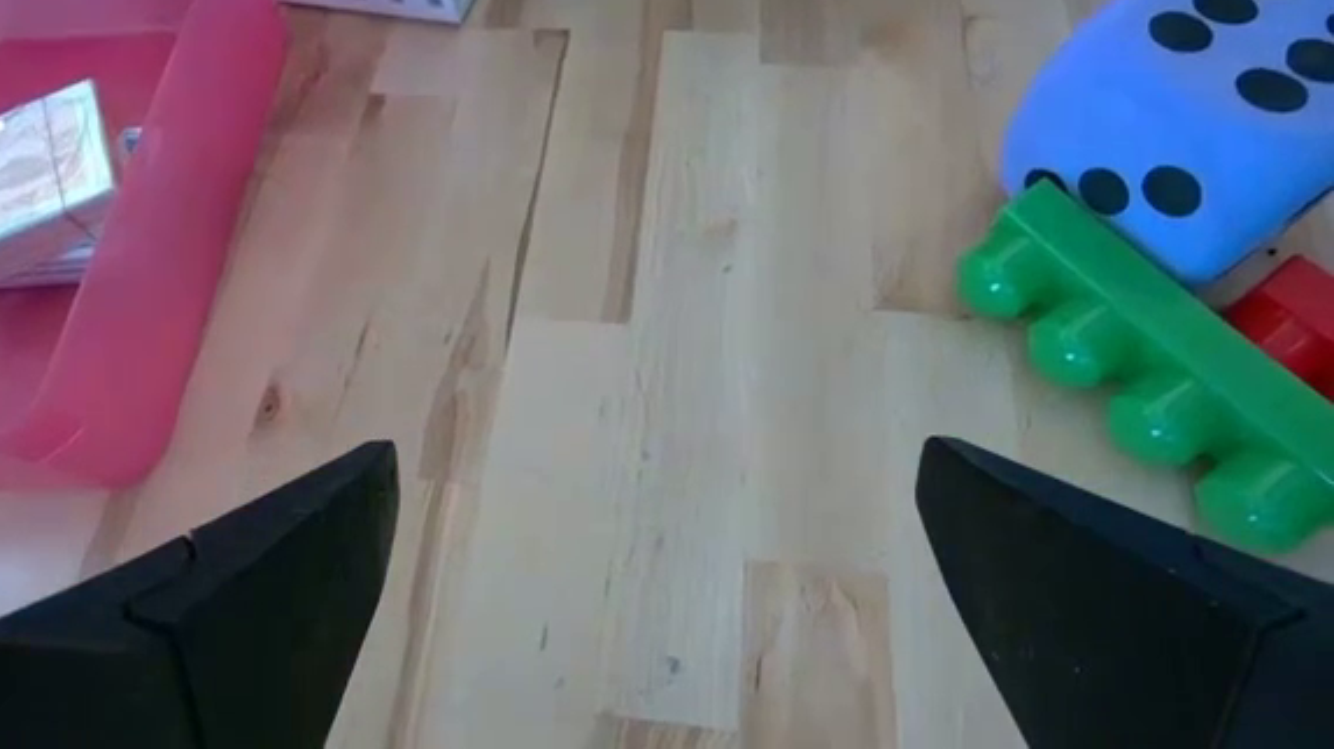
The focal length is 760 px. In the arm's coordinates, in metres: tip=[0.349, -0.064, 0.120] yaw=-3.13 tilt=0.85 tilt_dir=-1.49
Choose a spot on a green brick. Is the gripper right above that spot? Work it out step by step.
Green brick: pixel (1211, 403)
Going straight down, the gripper lands at: (664, 612)
Error right in the image: about 0.161 m
Error up in the image: about 0.051 m
Image right, in the arm's axes = (cos(yaw), sin(yaw)) = (cos(-3.13), sin(-3.13)) = (-1.000, -0.012)
Image up, in the arm's axes = (-sin(yaw), cos(yaw)) = (0.012, -1.000)
Move = error right * image right + error up * image up = 0.161 * (-1.000, -0.012) + 0.051 * (0.012, -1.000) = (-0.160, -0.053) m
Goal = tip + move = (0.349, -0.064) + (-0.160, -0.053) = (0.189, -0.117) m
Length of the move = sqrt((-0.160)^2 + (-0.053)^2) = 0.169 m
Lined up (within 0.02 m)? 0.169 >= 0.02, so no
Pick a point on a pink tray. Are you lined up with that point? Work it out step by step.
Pink tray: pixel (80, 387)
Going straight down, the gripper lands at: (664, 612)
Error right in the image: about -0.169 m
Error up in the image: about 0.056 m
Image right, in the arm's axes = (cos(yaw), sin(yaw)) = (cos(-3.13), sin(-3.13)) = (-1.000, -0.012)
Image up, in the arm's axes = (-sin(yaw), cos(yaw)) = (0.012, -1.000)
Move = error right * image right + error up * image up = -0.169 * (-1.000, -0.012) + 0.056 * (0.012, -1.000) = (0.170, -0.054) m
Goal = tip + move = (0.349, -0.064) + (0.170, -0.054) = (0.519, -0.118) m
Length of the move = sqrt(0.170^2 + (-0.054)^2) = 0.178 m
Lined up (within 0.02 m)? 0.178 >= 0.02, so no
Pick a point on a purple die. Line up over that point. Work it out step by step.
Purple die: pixel (1176, 110)
Going straight down, the gripper lands at: (664, 612)
Error right in the image: about 0.149 m
Error up in the image: about 0.121 m
Image right, in the arm's axes = (cos(yaw), sin(yaw)) = (cos(-3.13), sin(-3.13)) = (-1.000, -0.012)
Image up, in the arm's axes = (-sin(yaw), cos(yaw)) = (0.012, -1.000)
Move = error right * image right + error up * image up = 0.149 * (-1.000, -0.012) + 0.121 * (0.012, -1.000) = (-0.148, -0.123) m
Goal = tip + move = (0.349, -0.064) + (-0.148, -0.123) = (0.201, -0.187) m
Length of the move = sqrt((-0.148)^2 + (-0.123)^2) = 0.192 m
Lined up already (within 0.02 m)? 0.192 >= 0.02, so no
